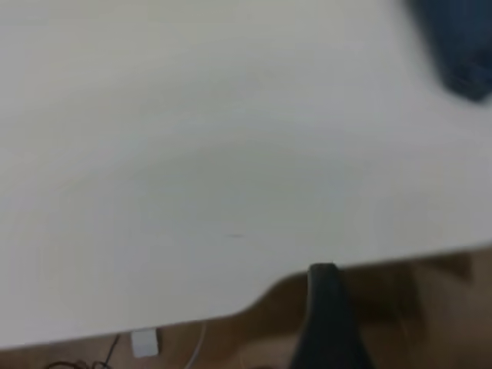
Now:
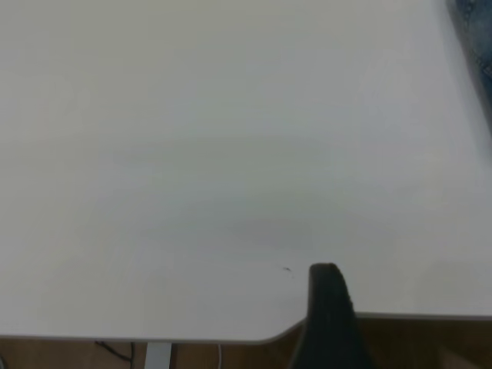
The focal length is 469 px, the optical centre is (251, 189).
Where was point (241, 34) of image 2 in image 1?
out of view
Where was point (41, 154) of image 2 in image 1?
out of view
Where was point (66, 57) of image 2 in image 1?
out of view
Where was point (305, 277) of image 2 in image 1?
[263, 245]
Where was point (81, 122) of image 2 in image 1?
out of view
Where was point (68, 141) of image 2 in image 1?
out of view
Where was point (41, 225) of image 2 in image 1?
out of view
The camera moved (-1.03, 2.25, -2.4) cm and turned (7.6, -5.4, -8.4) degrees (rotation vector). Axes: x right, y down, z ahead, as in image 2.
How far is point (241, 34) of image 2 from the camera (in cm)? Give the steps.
In image 1: out of view, so can't triangulate
Depth by eye ≈ 49.5 cm
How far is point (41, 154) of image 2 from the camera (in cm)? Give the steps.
In image 1: out of view, so can't triangulate
Depth by eye ≈ 43.3 cm
